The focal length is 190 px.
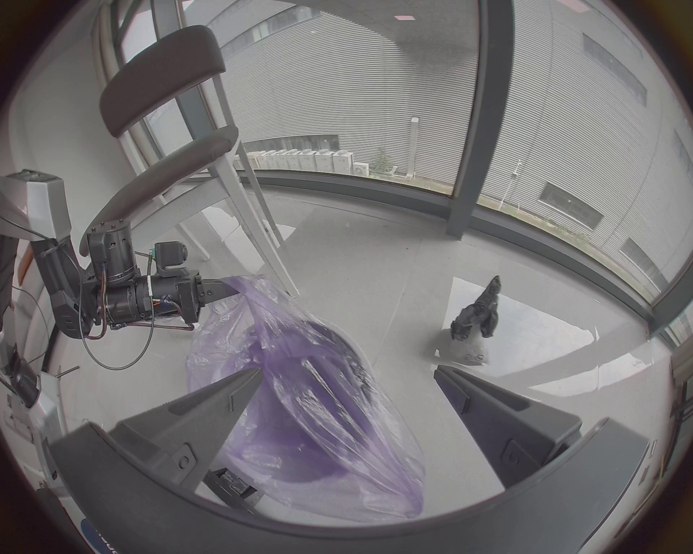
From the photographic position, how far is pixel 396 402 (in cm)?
36.9

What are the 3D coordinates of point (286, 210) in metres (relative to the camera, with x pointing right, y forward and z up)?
(-0.276, 0.827, 0.314)

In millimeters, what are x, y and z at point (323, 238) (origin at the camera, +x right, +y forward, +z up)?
(-81, 685, 145)

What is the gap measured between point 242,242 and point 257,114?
0.685 m

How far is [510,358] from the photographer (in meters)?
0.366

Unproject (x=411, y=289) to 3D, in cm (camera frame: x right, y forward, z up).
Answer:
(19.1, 52.4, -3.5)

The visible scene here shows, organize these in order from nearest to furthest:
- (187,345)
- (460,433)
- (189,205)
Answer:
(189,205) < (460,433) < (187,345)

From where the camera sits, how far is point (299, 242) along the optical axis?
68.7cm

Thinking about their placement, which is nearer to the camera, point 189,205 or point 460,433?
point 189,205

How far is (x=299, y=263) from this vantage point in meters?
0.630

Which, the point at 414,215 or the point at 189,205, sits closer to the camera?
the point at 189,205

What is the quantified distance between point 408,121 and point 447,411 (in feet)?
2.827

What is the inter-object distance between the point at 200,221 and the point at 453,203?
1.298 metres

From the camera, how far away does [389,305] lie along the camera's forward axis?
505 millimetres

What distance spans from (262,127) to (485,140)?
103.1 cm

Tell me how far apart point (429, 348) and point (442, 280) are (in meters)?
0.213

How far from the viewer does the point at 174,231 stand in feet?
3.207

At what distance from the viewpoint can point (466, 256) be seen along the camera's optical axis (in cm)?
56.4

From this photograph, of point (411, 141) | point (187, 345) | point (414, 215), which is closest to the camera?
point (187, 345)

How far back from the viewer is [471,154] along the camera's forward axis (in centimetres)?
39.2

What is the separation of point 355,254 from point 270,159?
0.816m

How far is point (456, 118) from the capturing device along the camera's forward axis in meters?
0.433
